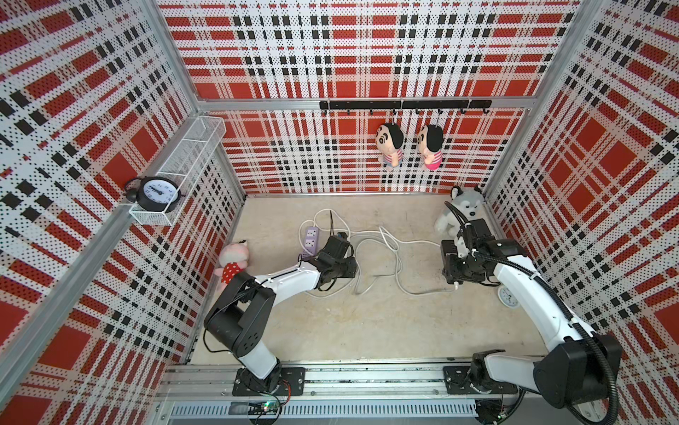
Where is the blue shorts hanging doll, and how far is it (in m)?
(389, 137), 0.925 m
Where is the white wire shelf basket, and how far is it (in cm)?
(205, 135), 91.2 cm
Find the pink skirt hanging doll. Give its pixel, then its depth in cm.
(430, 139), 94.9 cm
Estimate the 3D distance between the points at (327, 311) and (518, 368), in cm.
55.6
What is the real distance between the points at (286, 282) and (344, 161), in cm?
73.3
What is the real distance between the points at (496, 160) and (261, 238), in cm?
107.0
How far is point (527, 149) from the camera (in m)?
1.001
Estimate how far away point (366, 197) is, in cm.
128.6
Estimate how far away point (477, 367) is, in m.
0.661
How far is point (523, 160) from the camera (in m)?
1.019
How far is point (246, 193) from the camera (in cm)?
128.2
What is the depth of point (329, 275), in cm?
69.0
